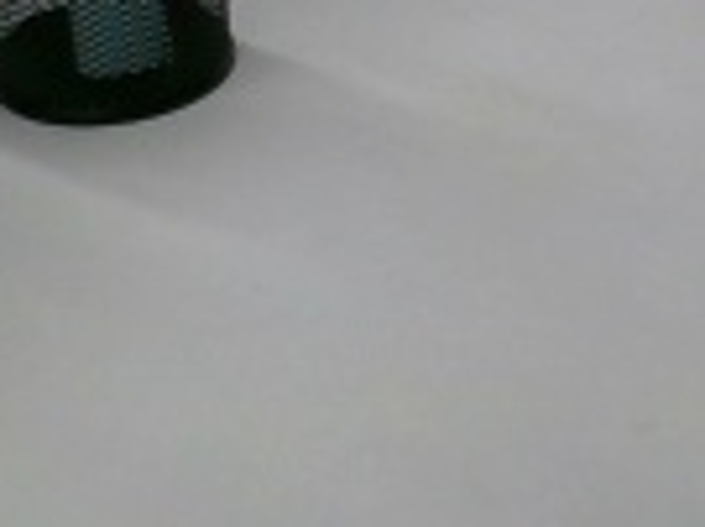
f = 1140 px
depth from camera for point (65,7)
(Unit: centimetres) around 32.3 cm
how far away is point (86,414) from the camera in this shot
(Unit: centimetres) around 24.8 cm
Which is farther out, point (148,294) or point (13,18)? point (13,18)
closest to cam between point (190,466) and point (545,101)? point (190,466)
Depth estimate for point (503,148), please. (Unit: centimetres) around 33.1 cm
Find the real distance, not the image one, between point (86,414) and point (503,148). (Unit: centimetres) around 14.7 cm
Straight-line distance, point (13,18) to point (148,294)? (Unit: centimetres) around 10.8 cm
